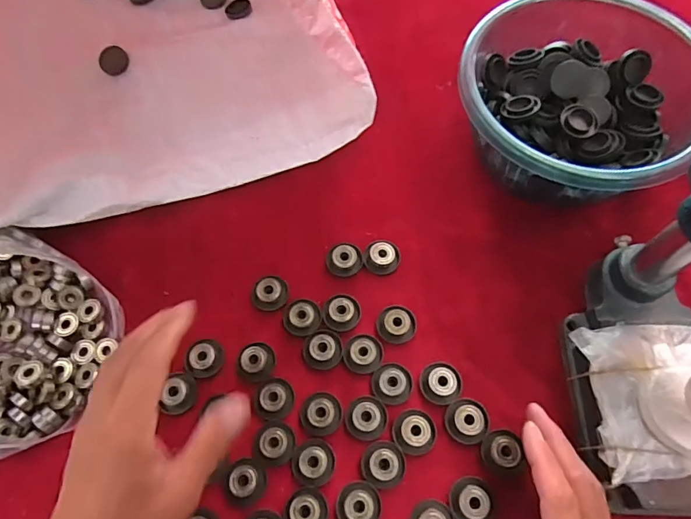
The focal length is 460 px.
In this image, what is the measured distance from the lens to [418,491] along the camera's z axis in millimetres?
347

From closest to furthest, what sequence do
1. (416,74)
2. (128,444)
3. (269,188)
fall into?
(128,444) → (269,188) → (416,74)

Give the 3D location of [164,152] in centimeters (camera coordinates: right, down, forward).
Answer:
(-18.5, -10.9, 47.0)

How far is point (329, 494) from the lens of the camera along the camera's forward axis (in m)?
0.344

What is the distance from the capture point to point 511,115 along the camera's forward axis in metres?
0.435

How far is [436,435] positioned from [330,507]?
0.096m

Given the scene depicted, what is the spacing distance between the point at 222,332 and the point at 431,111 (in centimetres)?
30.9

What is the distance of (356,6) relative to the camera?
57.2 cm

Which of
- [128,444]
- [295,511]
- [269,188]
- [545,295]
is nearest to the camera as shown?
[128,444]

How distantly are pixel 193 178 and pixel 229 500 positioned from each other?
0.287m

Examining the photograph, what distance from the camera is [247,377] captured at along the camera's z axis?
382 mm

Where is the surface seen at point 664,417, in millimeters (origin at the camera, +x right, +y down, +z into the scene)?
(217, 108, 315)

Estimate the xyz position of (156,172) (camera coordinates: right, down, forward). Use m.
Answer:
(-0.186, -0.086, 0.455)

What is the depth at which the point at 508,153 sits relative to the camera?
0.381 m

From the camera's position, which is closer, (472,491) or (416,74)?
(472,491)

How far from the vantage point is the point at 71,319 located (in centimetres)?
40.5

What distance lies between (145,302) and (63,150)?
0.653 feet

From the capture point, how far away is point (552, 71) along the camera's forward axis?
440mm

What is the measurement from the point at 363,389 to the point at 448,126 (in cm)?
27.7

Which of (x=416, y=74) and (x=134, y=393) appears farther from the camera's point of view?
(x=416, y=74)

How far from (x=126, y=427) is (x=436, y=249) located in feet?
0.926

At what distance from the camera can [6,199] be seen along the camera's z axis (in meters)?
0.424

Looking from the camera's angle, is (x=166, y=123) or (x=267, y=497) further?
(x=166, y=123)
